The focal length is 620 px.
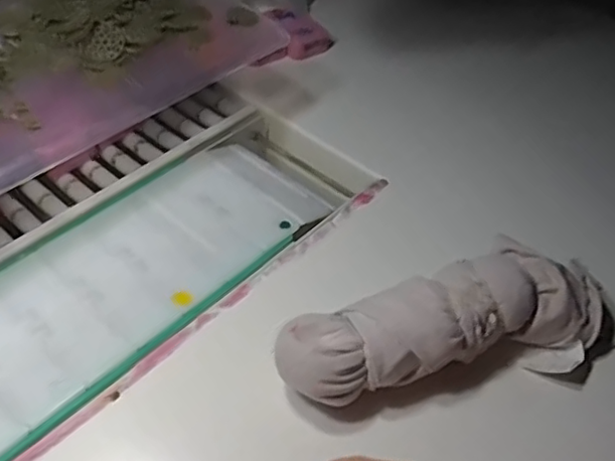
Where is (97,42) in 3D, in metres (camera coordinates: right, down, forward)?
(-0.146, -0.131, 0.427)

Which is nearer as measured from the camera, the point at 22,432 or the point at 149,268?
the point at 22,432

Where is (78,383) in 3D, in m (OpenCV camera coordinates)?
(-0.136, 0.091, 0.362)

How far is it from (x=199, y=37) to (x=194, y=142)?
3.93 inches

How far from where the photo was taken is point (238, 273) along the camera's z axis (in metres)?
0.435

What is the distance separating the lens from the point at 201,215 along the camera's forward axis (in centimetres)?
46.0

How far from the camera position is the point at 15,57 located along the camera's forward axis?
1.380 ft

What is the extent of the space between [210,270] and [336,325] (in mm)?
111

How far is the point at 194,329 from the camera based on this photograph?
40.7 cm

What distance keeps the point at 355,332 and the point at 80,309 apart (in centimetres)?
17.8

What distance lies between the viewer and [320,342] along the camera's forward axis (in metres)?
0.354

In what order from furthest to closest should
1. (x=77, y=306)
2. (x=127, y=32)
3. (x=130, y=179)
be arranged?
(x=130, y=179) → (x=127, y=32) → (x=77, y=306)

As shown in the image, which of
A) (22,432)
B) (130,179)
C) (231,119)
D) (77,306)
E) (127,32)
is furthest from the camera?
(231,119)

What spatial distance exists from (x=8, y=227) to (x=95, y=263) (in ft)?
0.276

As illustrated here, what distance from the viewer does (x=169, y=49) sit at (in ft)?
1.466

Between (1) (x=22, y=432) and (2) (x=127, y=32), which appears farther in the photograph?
(2) (x=127, y=32)

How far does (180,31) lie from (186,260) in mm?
172

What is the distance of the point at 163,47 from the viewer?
447 mm

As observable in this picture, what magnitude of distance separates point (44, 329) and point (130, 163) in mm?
176

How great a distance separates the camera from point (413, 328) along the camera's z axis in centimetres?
35.9

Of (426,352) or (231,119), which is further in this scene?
(231,119)

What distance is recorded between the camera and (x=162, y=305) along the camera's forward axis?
0.406m

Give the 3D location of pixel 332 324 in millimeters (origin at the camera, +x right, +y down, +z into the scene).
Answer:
(15, 55, 364)
